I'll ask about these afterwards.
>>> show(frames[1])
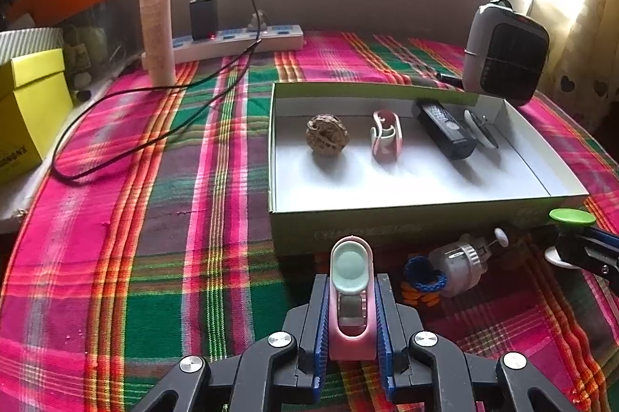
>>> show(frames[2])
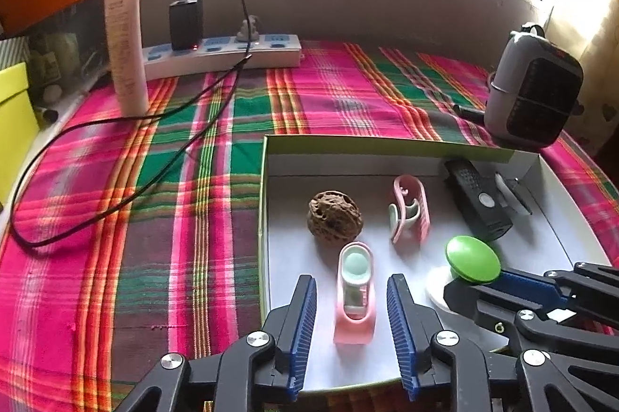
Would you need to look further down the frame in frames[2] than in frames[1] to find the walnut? Yes
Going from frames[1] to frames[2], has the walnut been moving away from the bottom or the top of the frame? The top
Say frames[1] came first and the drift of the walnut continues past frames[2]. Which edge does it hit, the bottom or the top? The bottom
